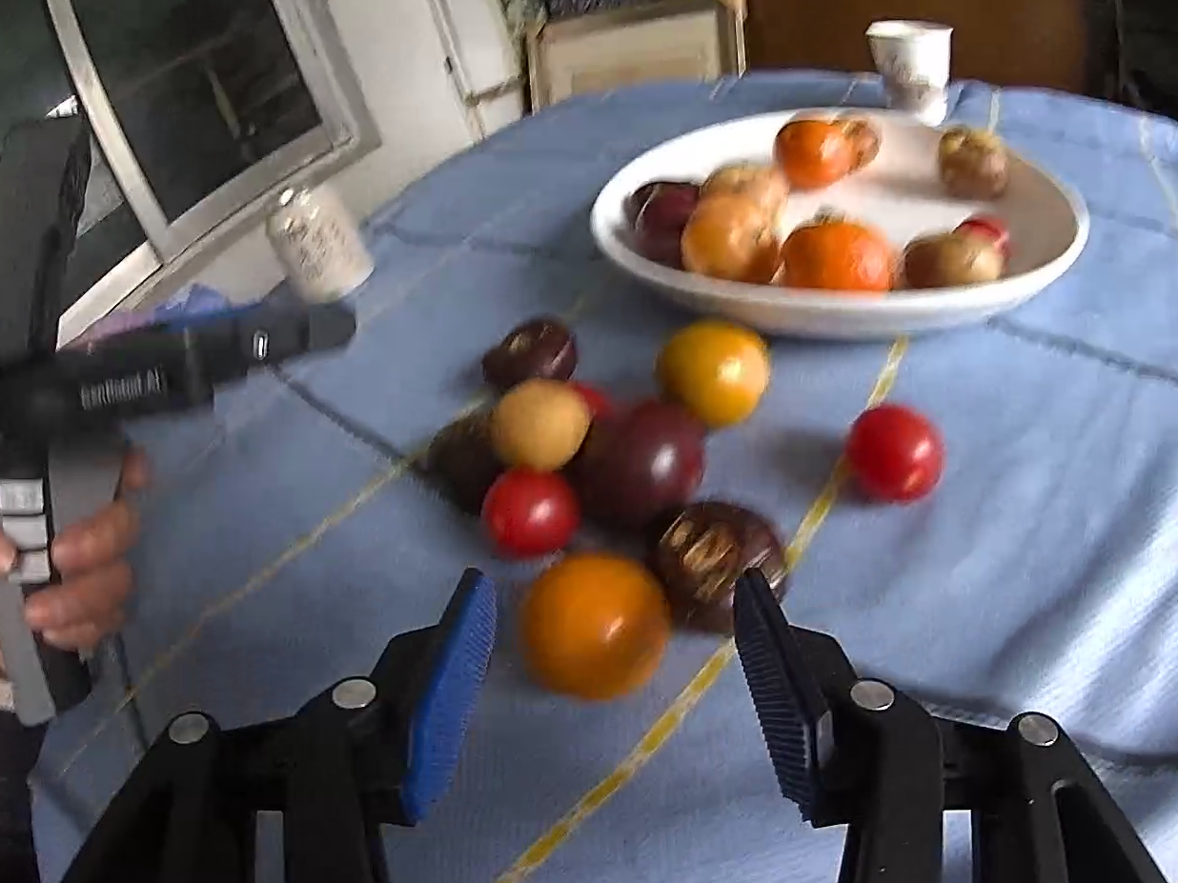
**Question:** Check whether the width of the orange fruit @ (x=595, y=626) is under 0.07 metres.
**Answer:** yes

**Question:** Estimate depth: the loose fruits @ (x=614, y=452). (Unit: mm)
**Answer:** Approximately 171 millimetres.

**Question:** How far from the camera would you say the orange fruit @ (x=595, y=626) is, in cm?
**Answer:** Depth: 13.1 centimetres.

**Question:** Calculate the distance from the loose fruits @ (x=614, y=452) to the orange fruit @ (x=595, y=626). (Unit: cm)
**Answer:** Estimated: 5.6 centimetres.

